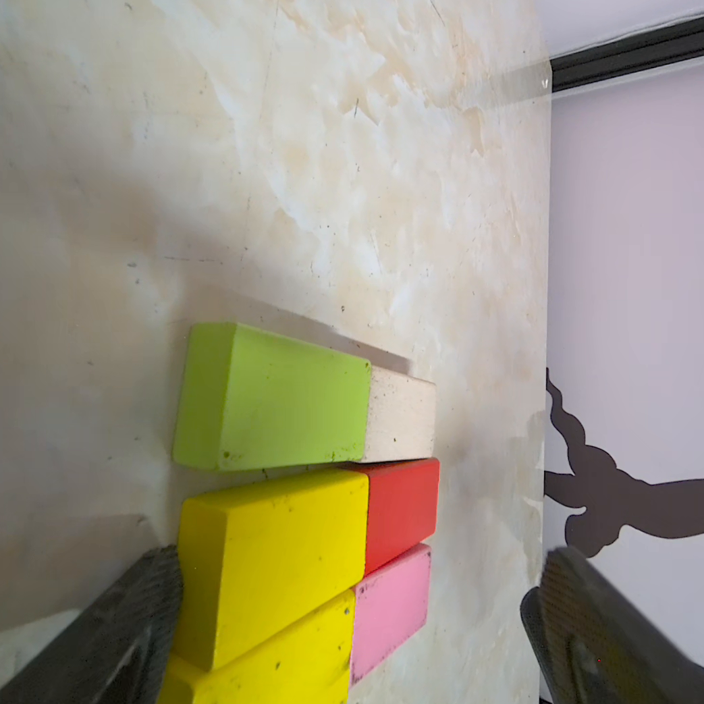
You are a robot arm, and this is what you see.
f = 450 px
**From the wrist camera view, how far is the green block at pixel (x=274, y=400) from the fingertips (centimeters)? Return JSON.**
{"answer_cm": 3.9}

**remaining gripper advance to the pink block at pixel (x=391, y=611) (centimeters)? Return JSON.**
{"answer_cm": 3.4}

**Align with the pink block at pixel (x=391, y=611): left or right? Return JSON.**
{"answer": "right"}

